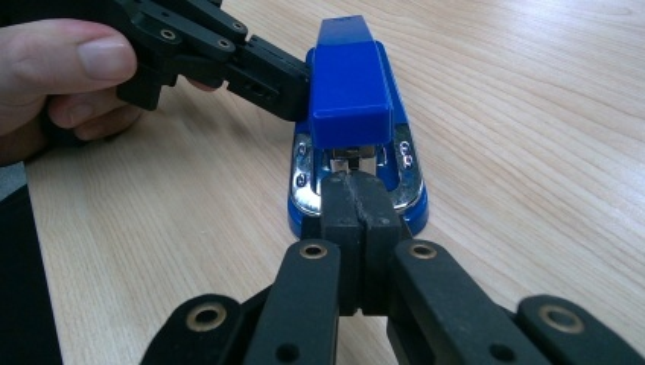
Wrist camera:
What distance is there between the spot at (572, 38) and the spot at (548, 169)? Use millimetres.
113 millimetres
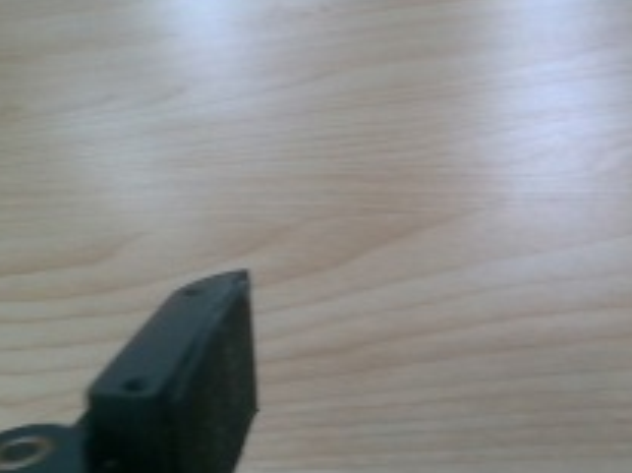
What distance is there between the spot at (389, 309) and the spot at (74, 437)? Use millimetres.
114 millimetres
